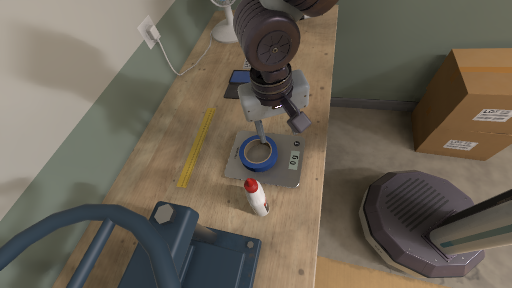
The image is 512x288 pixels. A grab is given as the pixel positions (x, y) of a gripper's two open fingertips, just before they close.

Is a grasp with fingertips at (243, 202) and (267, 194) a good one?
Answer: No

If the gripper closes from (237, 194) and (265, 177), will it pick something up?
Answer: Yes

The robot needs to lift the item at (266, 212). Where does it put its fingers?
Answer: [[236, 195], [266, 177]]

